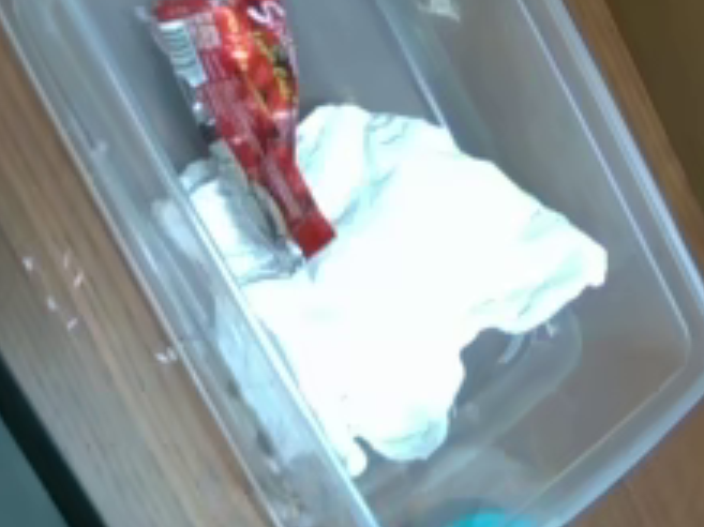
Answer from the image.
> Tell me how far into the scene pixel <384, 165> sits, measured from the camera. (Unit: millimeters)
About 478 millimeters
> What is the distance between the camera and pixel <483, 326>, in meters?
About 0.500 meters
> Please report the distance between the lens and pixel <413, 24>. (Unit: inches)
About 20.4 inches
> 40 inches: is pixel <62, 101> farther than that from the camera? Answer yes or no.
No
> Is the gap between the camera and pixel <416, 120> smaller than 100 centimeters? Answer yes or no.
Yes
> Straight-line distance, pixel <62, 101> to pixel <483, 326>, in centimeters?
About 21.8 centimeters
